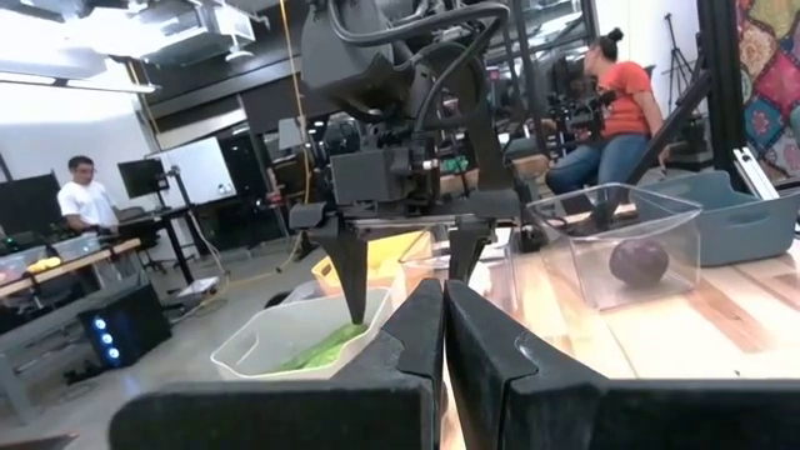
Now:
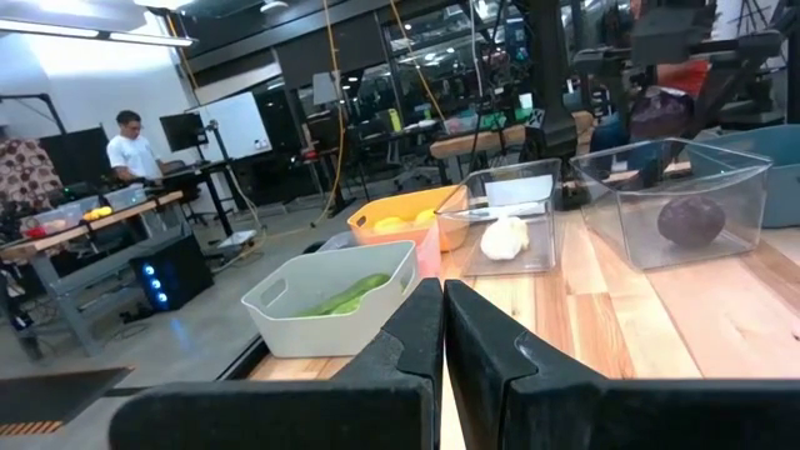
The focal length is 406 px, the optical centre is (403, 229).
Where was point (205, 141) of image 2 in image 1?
[166, 187]
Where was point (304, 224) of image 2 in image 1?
[269, 269]
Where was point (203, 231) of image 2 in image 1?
[161, 280]
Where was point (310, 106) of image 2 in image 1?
[276, 151]
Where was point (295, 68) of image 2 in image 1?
[260, 113]
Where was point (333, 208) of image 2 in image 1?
[299, 251]
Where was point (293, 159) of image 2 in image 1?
[258, 202]
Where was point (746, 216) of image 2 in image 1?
[687, 257]
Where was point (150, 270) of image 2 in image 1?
[101, 324]
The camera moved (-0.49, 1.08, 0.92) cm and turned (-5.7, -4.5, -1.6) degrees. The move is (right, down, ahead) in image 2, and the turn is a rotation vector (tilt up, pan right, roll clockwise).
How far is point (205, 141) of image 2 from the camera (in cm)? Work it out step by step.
In image 1: (166, 187)
Lens distortion: small
Corrected for the turn = (166, 187) rotated by (5.7, 4.5, 1.6) degrees = (205, 142)
Shift in y = 142 - 141 = 1 px, too small to triangulate
Estimated depth ≈ 388.3 cm
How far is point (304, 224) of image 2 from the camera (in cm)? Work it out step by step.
In image 1: (269, 269)
Lens distortion: small
Corrected for the turn = (269, 269) rotated by (5.7, 4.5, 1.6) degrees = (304, 225)
Shift in y = 225 - 224 = 1 px, too small to triangulate
Estimated depth ≈ 474.7 cm
